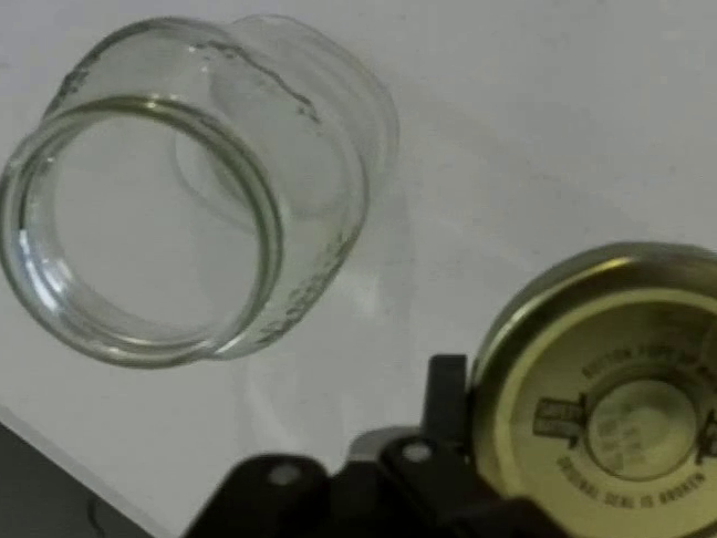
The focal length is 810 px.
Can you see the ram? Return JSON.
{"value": false}

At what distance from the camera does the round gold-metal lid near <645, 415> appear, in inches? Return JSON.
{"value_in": 5.4}

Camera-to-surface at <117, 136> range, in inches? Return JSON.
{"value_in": 14.4}

